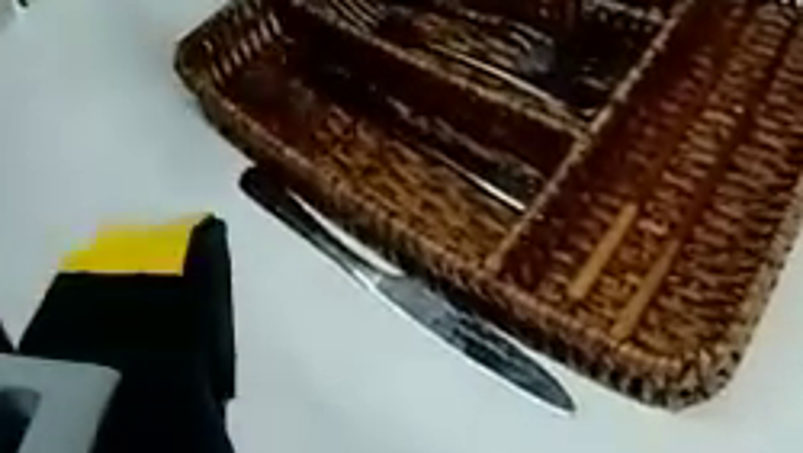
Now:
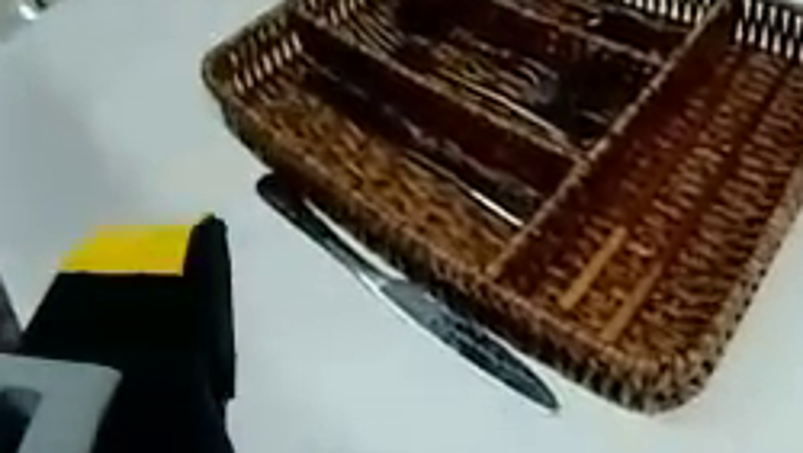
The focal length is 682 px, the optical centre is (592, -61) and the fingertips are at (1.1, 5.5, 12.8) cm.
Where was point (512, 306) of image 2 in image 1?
[515, 304]
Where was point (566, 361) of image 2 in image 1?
[579, 358]
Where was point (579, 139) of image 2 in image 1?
[580, 110]
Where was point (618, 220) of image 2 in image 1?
[627, 196]
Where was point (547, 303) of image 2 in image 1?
[554, 296]
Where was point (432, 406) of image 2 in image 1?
[438, 406]
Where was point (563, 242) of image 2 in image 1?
[568, 225]
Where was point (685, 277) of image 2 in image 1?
[704, 256]
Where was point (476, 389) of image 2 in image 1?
[485, 389]
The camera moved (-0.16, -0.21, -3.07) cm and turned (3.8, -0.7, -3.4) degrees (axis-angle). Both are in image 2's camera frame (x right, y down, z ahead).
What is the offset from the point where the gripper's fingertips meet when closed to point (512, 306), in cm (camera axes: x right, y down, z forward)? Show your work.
In image 1: (515, 304)
Lens distortion: too large to triangulate
Estimated depth ≈ 25.3 cm
Right of the camera ≈ -3.3 cm
Down from the camera ≈ 15.3 cm
From the fingertips = (right, down, depth) - fingertips = (-3.3, 15.3, 25.3) - (1.1, 5.5, 12.8) = (-4.4, 9.8, 12.5) cm
Between the fingers? no
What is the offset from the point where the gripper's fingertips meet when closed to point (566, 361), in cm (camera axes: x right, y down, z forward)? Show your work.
In image 1: (579, 358)
Lens distortion: too large to triangulate
Estimated depth ≈ 25.5 cm
Right of the camera ≈ -1.1 cm
Down from the camera ≈ 18.4 cm
From the fingertips = (right, down, depth) - fingertips = (-1.1, 18.4, 25.5) - (1.1, 5.5, 12.8) = (-2.2, 12.9, 12.7) cm
Between the fingers? no
